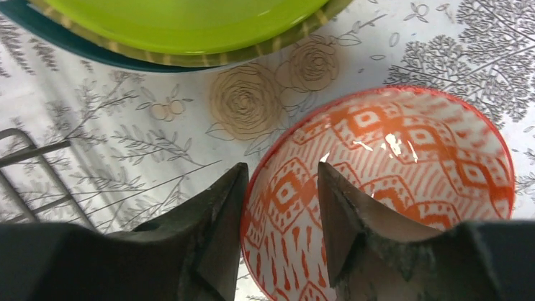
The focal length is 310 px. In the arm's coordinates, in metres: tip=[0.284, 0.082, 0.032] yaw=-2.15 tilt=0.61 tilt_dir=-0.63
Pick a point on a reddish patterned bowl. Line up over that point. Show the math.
Reddish patterned bowl: at (458, 163)
Going straight down, the gripper lands at: (281, 150)
Gap right in the picture ≈ 0.072 m
Gap up in the picture ≈ 0.010 m (as if seen from straight overhead; perspective puts the point's pixel below the landing spot)
Picture right, in the arm's axes = (cos(yaw), sin(yaw)) = (cos(-2.15), sin(-2.15)) = (-0.547, -0.837)
Picture up, in the arm's axes = (-sin(yaw), cos(yaw)) = (0.837, -0.547)
Move = gap right × picture right + gap up × picture up = 0.072 × (-0.547, -0.837) + 0.010 × (0.837, -0.547) = (-0.031, -0.066) m
New position = tip + move = (0.284, 0.082) + (-0.031, -0.066) = (0.253, 0.016) m
Distance to move = √((-0.031)² + (-0.066)²) = 0.073 m
Lined up before moving (within 0.02 m)? 0.073 ≥ 0.02, so no
